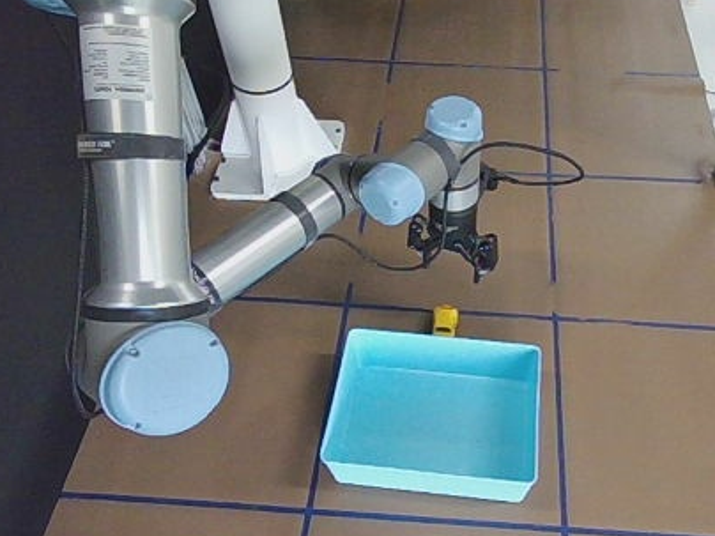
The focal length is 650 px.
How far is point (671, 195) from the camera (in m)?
1.430
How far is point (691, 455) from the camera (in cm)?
108.1
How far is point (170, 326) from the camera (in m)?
0.605
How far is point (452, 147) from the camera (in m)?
0.856
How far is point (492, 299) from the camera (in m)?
1.266
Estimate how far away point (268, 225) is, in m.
0.844
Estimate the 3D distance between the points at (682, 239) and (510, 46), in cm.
77.4
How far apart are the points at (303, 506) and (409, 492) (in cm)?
16.8
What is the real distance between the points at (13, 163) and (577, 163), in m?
1.097
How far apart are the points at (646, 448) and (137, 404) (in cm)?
80.3
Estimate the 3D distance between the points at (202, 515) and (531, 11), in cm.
160.2
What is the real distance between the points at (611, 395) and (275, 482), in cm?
58.9
